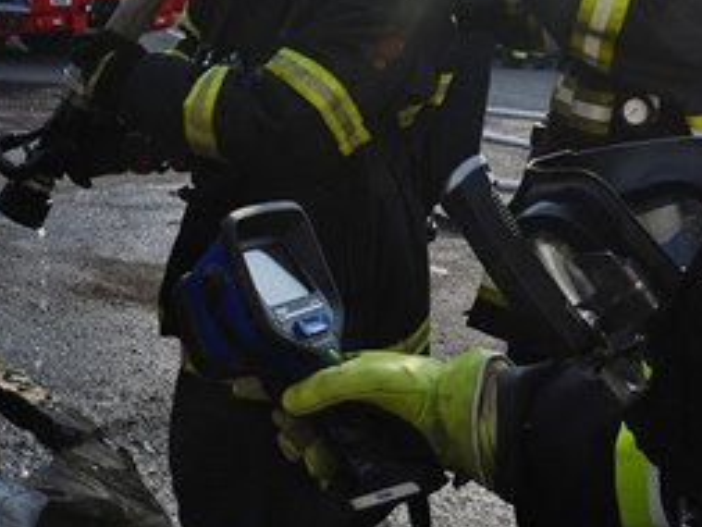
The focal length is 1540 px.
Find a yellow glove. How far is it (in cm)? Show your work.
Position in the image: (412, 403)
Endpoints: (281, 406), (495, 406)
Size in pixels = 495 − 281 = 214 px
Physical size ≈ 20.1 cm
Distance = focal length × physical size / size in pixels = 1540 × 20.1 / 214 = 144.6 cm
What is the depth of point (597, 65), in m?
2.48
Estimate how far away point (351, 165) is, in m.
2.00
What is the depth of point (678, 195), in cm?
146.5
